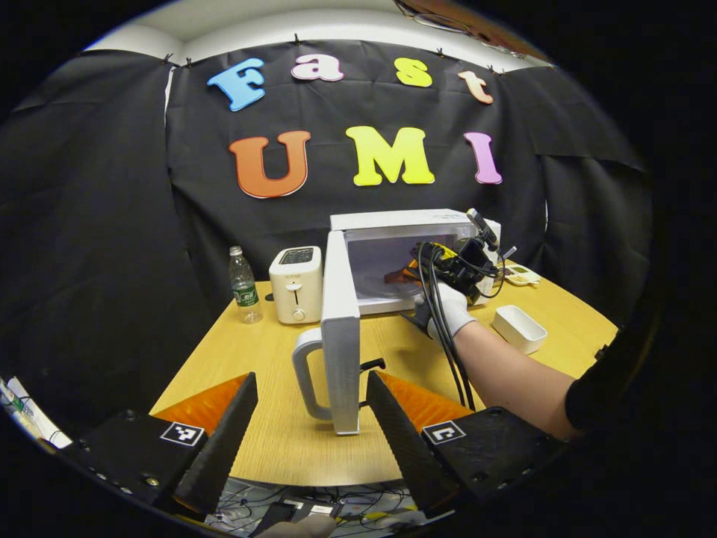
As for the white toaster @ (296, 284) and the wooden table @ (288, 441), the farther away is the white toaster.
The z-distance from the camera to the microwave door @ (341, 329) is 16.7 centimetres.
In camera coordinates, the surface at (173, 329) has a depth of 62.9 centimetres.
